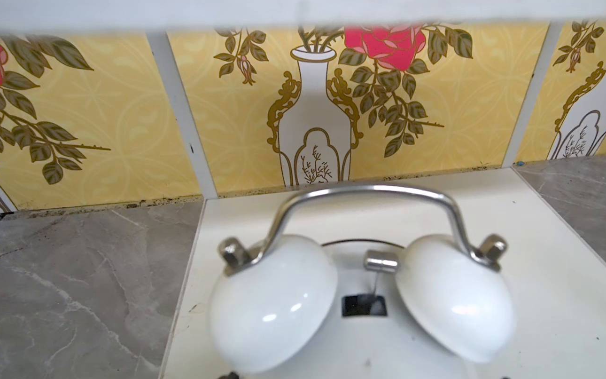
Depth to the point at (20,308), please. A rough figure will do. Don't use digits.
Forty-three centimetres.

Estimate the distance from the camera to the point at (431,340). A rough figure will do. Don't use digits.
Seven centimetres.

Is the point at (479,78) located more distant from the camera compared to the point at (466,339)? Write 1 for yes and 0 for no.
1

Along the viewing direction, how far away is the point at (258,43)? A rough figure will do. Don't use digits.
Forty-eight centimetres.

Is the point at (253,168) less than 30 centimetres out from the lens? Write 1 for yes and 0 for no.
0

Please report the distance between the lens and the point at (536,80). A rough figure will do. Don't use digits.
Twenty-four centimetres.

